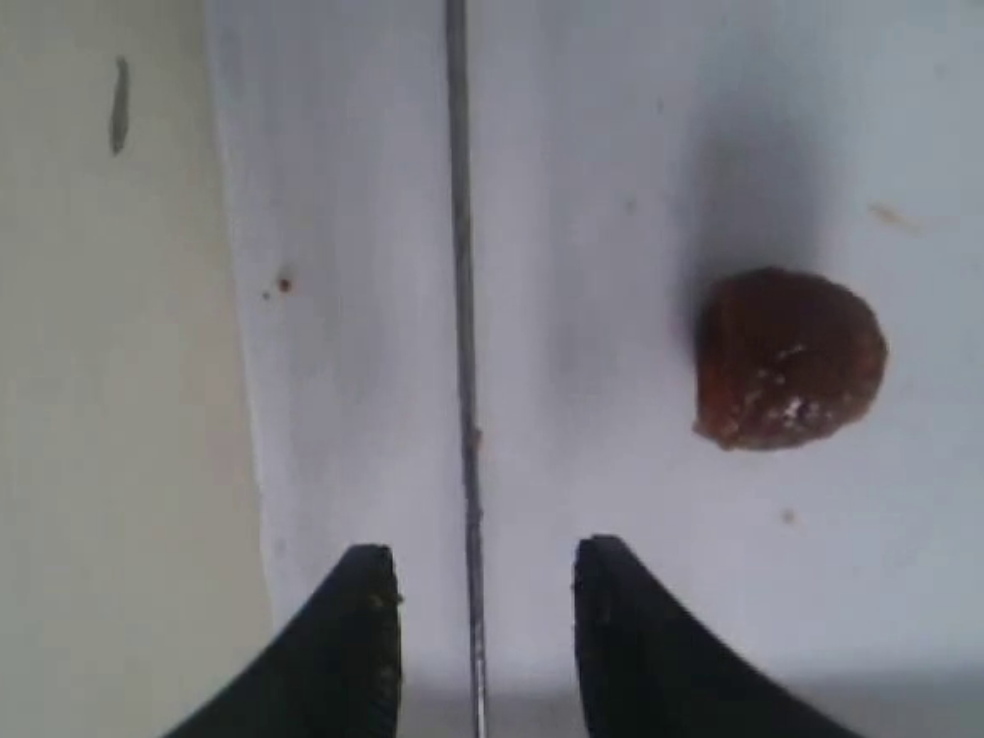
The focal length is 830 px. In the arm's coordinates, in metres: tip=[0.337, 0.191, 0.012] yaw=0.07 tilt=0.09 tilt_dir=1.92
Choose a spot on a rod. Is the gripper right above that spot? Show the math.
Rod: pixel (450, 66)
Going straight down, the gripper lands at: (482, 531)
Offset right in the image ≈ -0.007 m
Offset up in the image ≈ 0.075 m
Image right, in the arm's axes = (cos(yaw), sin(yaw)) = (cos(0.07), sin(0.07)) = (0.998, 0.070)
Image up, in the arm's axes = (-sin(yaw), cos(yaw)) = (-0.070, 0.998)
Move = offset right × image right + offset up × image up = -0.007 × (0.998, 0.070) + 0.075 × (-0.070, 0.998) = (-0.012, 0.074) m
Target = tip + move = (0.337, 0.191) + (-0.012, 0.074) = (0.325, 0.265) m
Distance to move = √((-0.012)² + 0.074²) = 0.075 m
Lined up (within 0.02 m)? 0.075 ≥ 0.02, so no
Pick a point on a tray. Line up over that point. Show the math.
Tray: pixel (671, 144)
Going straight down, the gripper lands at: (482, 531)
Offset right in the image ≈ 0.028 m
Offset up in the image ≈ 0.064 m
Image right, in the arm's axes = (cos(yaw), sin(yaw)) = (cos(0.07), sin(0.07)) = (0.998, 0.070)
Image up, in the arm's axes = (-sin(yaw), cos(yaw)) = (-0.070, 0.998)
Move = offset right × image right + offset up × image up = 0.028 × (0.998, 0.070) + 0.064 × (-0.070, 0.998) = (0.023, 0.066) m
Target = tip + move = (0.337, 0.191) + (0.023, 0.066) = (0.360, 0.257) m
Distance to move = √(0.023² + 0.066²) = 0.070 m
Lined up already (within 0.02 m)? 0.070 ≥ 0.02, so no
